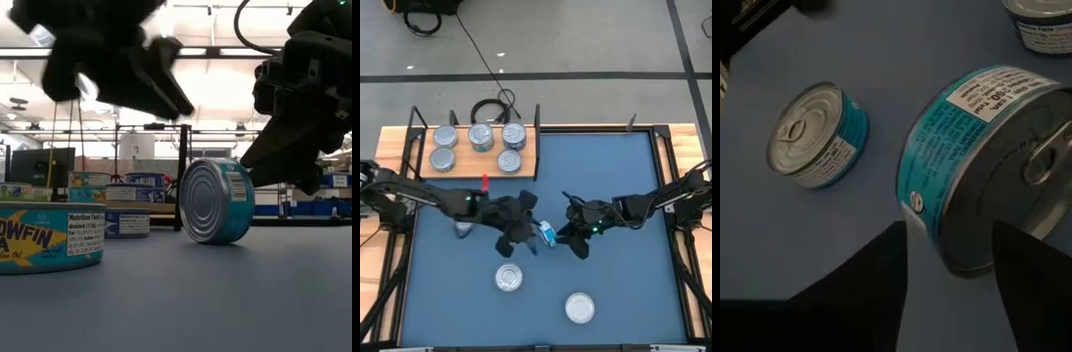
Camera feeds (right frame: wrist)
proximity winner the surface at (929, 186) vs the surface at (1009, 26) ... the surface at (929, 186)
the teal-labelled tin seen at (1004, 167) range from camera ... 4.2 inches
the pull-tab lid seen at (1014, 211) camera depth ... 4.9 inches
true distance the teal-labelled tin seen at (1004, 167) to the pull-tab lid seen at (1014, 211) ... 1.1 inches
